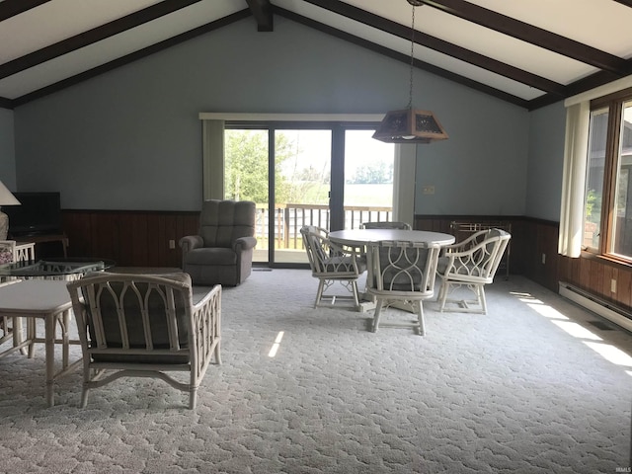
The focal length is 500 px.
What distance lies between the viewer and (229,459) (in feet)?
7.06

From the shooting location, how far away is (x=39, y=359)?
10.9 ft

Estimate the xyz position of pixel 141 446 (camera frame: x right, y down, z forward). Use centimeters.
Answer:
(-77, 93, 224)

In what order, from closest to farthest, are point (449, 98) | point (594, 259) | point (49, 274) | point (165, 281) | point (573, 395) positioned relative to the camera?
point (165, 281)
point (573, 395)
point (49, 274)
point (594, 259)
point (449, 98)

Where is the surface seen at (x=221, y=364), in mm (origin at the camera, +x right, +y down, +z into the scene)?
(-604, 819, 3232)

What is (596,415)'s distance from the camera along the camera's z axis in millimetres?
2592

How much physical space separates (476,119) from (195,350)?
16.9 feet

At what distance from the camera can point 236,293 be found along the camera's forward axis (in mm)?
5262

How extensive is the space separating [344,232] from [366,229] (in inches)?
18.0

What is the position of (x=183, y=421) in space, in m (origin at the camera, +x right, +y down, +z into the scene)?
(-0.65, 0.91, 2.49)

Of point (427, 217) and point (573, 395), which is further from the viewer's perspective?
point (427, 217)

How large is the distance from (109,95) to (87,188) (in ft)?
4.15

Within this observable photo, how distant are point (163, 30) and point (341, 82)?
2253mm

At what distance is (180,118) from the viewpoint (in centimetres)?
661

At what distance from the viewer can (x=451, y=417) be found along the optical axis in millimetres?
2562

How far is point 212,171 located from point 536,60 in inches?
156

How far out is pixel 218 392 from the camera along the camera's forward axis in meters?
2.83

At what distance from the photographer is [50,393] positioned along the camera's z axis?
262 centimetres

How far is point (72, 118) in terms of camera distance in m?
6.71

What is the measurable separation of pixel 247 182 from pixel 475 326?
12.3 ft

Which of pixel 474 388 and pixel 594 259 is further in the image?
pixel 594 259

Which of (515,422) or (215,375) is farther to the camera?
(215,375)

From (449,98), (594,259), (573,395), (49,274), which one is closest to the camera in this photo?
(573,395)
